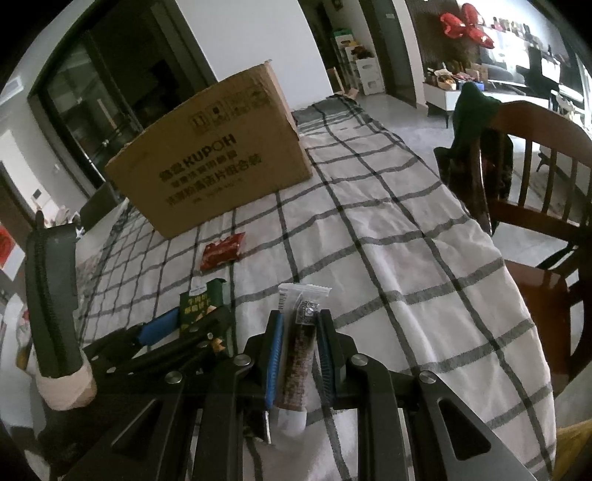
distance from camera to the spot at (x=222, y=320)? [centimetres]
16.4
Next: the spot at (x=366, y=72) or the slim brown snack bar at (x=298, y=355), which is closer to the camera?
slim brown snack bar at (x=298, y=355)
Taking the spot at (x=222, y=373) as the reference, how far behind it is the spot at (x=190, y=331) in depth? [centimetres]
6.1
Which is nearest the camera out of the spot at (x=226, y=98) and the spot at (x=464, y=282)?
spot at (x=464, y=282)
